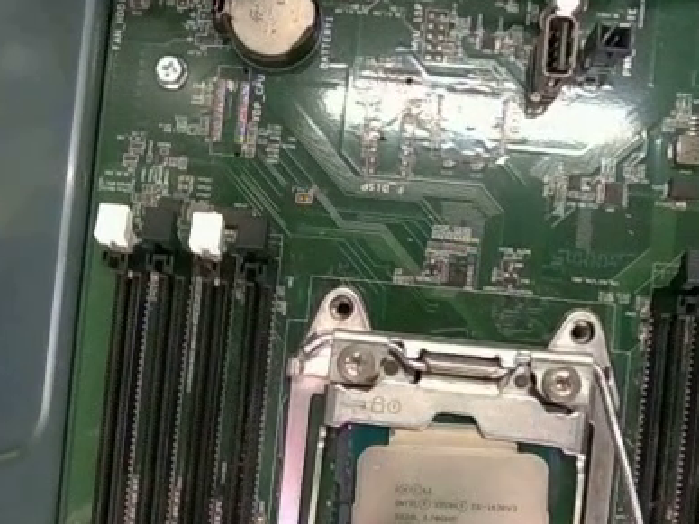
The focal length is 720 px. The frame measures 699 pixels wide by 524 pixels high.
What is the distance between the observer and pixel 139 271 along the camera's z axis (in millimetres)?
165

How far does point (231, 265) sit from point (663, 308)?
0.098 m

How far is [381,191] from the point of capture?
0.171m

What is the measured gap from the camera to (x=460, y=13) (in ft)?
0.574

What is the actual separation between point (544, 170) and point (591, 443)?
0.211 ft

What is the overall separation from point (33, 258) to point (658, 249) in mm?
140

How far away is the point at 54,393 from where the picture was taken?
164mm

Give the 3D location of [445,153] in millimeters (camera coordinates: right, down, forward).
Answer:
(23, -25, 171)

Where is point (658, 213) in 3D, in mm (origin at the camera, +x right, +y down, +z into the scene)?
(72, -11, 167)

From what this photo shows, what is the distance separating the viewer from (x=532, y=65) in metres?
0.172

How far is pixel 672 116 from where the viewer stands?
0.555 feet

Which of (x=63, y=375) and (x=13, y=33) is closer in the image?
(x=13, y=33)

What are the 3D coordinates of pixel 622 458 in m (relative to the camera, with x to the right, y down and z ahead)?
(0.060, 0.043, 0.153)

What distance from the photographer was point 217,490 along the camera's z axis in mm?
163

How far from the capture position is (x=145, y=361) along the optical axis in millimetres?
167

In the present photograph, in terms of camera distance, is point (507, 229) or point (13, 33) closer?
point (13, 33)

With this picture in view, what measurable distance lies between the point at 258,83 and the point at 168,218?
4.3 cm

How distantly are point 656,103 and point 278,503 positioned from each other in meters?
0.128

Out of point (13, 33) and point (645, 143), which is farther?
point (645, 143)

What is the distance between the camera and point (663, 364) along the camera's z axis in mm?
160
